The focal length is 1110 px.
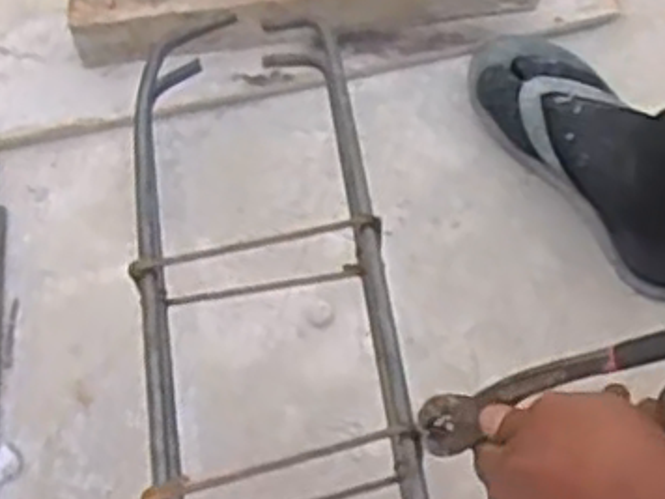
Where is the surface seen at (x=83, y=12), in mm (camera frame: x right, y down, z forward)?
(-206, -197, 930)

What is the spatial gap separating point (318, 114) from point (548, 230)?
216mm

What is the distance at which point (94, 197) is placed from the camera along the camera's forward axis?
0.93 metres

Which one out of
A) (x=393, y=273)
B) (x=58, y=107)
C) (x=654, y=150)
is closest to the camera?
(x=654, y=150)

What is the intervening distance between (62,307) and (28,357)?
47 mm

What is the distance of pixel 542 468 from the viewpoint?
0.50 m

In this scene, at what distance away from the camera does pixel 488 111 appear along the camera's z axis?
36.16 inches

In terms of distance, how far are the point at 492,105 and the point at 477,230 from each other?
0.11 meters

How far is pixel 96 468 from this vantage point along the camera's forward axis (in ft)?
2.67

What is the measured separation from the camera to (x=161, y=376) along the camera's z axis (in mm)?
630

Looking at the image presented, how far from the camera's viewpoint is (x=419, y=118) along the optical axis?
3.089 ft

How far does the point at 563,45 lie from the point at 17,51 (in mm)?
484

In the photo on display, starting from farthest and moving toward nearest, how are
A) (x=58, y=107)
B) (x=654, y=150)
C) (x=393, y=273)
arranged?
(x=58, y=107), (x=393, y=273), (x=654, y=150)

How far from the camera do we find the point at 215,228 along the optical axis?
36.67 inches

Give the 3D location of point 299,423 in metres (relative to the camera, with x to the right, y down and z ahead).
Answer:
(-0.023, 0.126, 0.814)

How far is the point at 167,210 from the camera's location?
938 millimetres

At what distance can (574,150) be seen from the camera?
33.05 inches

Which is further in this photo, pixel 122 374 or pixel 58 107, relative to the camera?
pixel 58 107

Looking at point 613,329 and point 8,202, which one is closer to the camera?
point 613,329

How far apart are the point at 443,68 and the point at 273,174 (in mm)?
178

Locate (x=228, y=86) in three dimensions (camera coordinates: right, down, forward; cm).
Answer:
(-8.9, -14.0, 96.1)

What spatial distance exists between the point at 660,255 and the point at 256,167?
1.111 ft

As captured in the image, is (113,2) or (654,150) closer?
(654,150)
